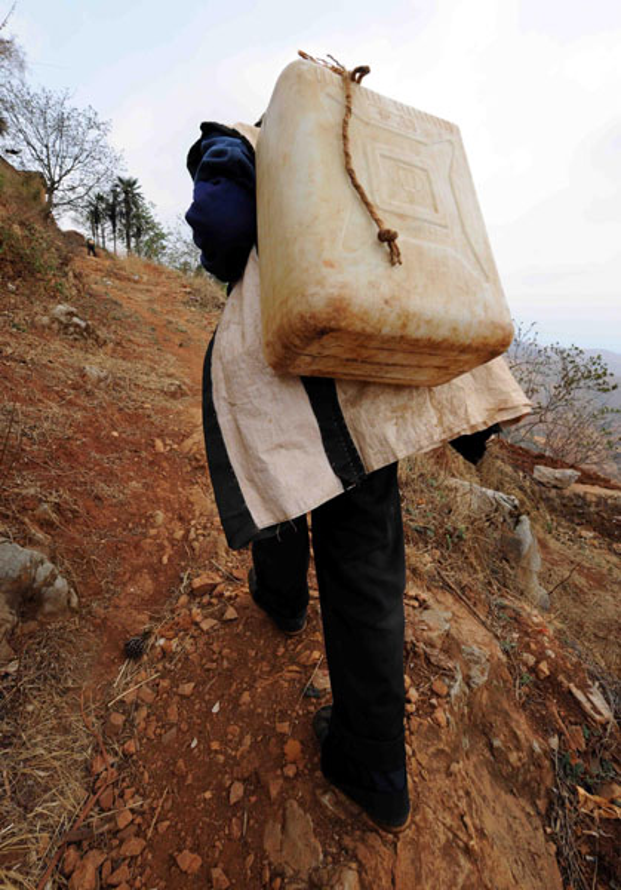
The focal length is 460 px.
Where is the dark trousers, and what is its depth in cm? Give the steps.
Location: (353, 610)
Edges: (335, 497), (377, 767)
Size in the image = √((377 - 335)² + (767 - 497)²) = 273 px
Actual size ≈ 48.3 cm
Depth = focal length · actual size / size in the image = 460 · 48.3 / 273 = 81.4 cm
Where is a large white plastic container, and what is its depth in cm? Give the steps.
Location: (346, 251)
Edges: (298, 61), (429, 384)
Size in the image = √((429 - 298)² + (384 - 61)²) = 349 px
Actual size ≈ 45.9 cm
Depth = focal length · actual size / size in the image = 460 · 45.9 / 349 = 60.5 cm
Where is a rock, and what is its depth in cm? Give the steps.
Location: (525, 561)
Edges: (517, 518), (540, 607)
Size in the image = √((540 - 517)² + (607 - 518)²) = 92 px
Actual size ≈ 43.2 cm
Depth = focal length · actual size / size in the image = 460 · 43.2 / 92 = 216.0 cm
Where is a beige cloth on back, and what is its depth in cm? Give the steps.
Location: (366, 411)
Edges: (215, 399), (523, 414)
Size in the image = √((523 - 215)² + (414 - 399)²) = 308 px
Actual size ≈ 49.2 cm
Depth = focal length · actual size / size in the image = 460 · 49.2 / 308 = 73.5 cm
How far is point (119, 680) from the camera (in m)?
1.103
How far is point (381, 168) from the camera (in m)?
0.621
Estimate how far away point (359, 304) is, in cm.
54.5
